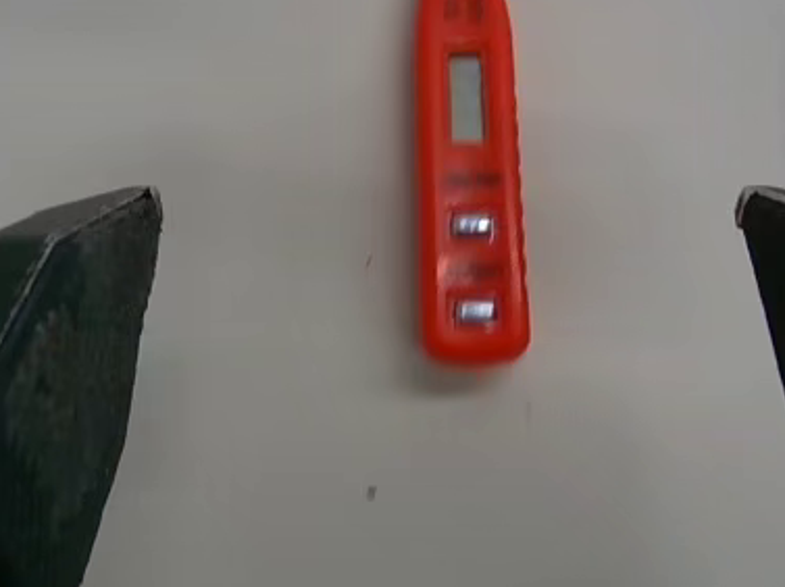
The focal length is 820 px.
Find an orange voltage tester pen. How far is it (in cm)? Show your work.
Location: (473, 238)
Edge pixels: (417, 70), (512, 65)
Apparent size = √((512 − 417)² + (70 − 65)²) = 95 px
Physical size ≈ 1.7 cm
Depth = focal length × physical size ÷ apparent size = 820 × 1.7 ÷ 95 = 14.7 cm
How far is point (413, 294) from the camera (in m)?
0.139
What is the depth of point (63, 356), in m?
0.070
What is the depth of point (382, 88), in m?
0.148
